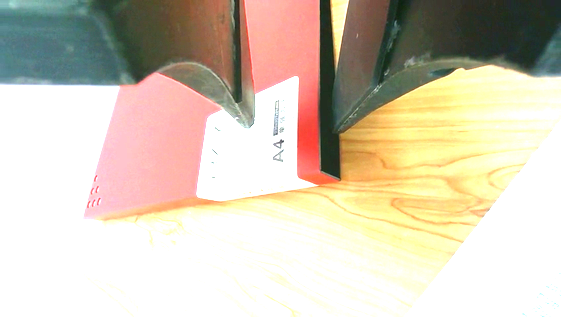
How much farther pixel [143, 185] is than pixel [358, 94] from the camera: 13.4 cm.
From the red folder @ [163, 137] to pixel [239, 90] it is 16.4 cm.
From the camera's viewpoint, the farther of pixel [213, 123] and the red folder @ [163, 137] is the red folder @ [163, 137].
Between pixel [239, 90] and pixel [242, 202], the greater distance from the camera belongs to pixel [242, 202].
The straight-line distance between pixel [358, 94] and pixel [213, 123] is 11.8 cm.
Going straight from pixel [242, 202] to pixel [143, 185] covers 10.0 cm.
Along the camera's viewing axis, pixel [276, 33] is 18.0 cm out.
